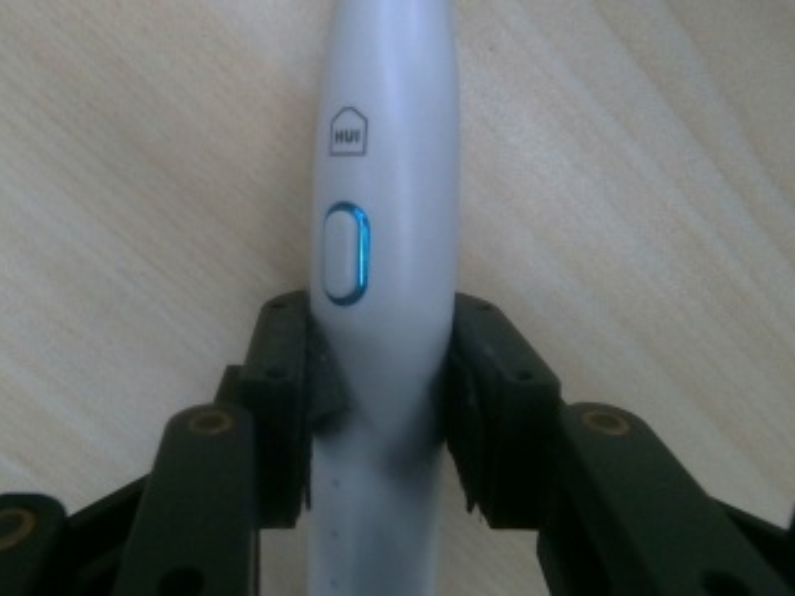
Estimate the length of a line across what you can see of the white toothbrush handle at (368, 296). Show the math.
Actual span ≈ 2.3 cm
Opposite edges: (309, 294), (453, 301)
Span in pixels = √((453 − 309)² + (301 − 294)²) = 144 px
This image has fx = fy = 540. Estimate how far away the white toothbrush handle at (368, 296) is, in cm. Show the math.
Depth = focal length × actual span ÷ span in pixels = 540 × 2.3 ÷ 144 = 8.6 cm
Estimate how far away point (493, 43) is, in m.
0.101
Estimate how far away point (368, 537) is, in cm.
9.1
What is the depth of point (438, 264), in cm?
8.4
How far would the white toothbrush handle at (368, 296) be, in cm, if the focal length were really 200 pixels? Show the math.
Depth = focal length × actual span ÷ span in pixels = 200 × 2.3 ÷ 144 = 3.2 cm
